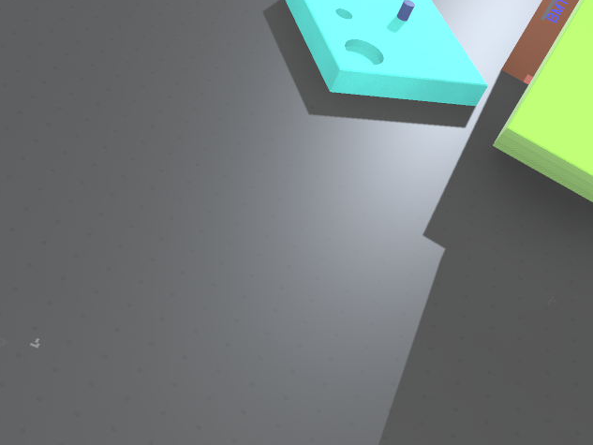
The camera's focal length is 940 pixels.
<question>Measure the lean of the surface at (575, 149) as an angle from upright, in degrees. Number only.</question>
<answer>42</answer>
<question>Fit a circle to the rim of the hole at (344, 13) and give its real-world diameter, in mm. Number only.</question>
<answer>7</answer>
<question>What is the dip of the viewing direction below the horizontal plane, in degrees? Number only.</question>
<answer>40</answer>
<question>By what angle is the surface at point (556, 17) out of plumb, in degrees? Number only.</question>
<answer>0</answer>
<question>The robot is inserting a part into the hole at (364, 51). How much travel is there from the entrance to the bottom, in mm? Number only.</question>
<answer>3</answer>
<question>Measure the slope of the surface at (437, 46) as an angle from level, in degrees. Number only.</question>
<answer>0</answer>
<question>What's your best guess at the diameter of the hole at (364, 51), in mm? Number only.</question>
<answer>16</answer>
